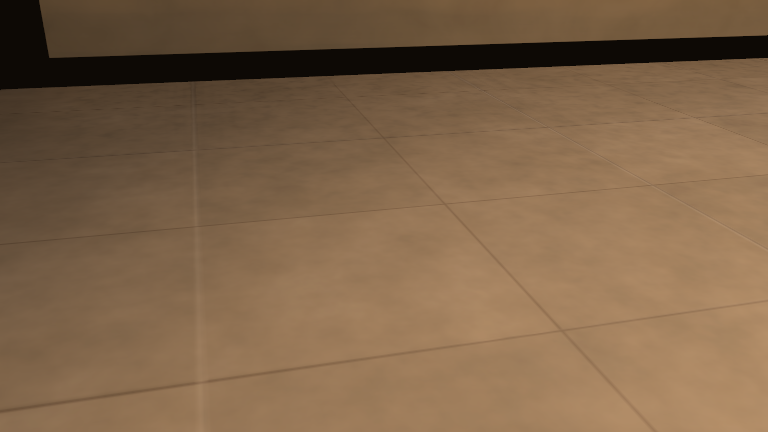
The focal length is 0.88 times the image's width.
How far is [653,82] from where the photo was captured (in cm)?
269.4

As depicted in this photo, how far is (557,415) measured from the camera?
83.6cm

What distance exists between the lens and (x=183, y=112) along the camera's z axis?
2.179m

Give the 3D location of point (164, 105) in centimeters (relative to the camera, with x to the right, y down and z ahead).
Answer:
(-73.2, -36.8, 226.1)

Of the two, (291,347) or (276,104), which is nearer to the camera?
(291,347)

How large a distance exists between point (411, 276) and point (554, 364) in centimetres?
31.5

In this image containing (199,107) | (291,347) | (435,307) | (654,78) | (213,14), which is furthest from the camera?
(213,14)

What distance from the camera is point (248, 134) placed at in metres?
1.955

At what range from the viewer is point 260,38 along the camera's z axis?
3.245 meters

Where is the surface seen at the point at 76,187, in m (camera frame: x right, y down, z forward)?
(-0.700, -0.065, 1.545)

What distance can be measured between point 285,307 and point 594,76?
2.130 metres

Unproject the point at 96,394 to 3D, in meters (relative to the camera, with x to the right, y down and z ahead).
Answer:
(-0.366, 0.227, 0.864)

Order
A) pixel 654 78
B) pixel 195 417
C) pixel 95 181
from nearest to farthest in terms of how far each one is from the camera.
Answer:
pixel 195 417 → pixel 95 181 → pixel 654 78

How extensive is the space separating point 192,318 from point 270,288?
141 mm

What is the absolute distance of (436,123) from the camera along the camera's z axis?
2089 millimetres

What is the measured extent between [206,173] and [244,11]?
1774 millimetres

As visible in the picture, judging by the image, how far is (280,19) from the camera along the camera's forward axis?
10.616ft

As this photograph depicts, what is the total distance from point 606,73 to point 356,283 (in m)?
2.100

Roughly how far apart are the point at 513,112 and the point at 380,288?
49.88 inches

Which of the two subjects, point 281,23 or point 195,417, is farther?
point 281,23

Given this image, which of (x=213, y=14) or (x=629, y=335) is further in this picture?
(x=213, y=14)

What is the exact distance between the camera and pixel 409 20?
3.397 m

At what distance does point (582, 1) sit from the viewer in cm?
359.6
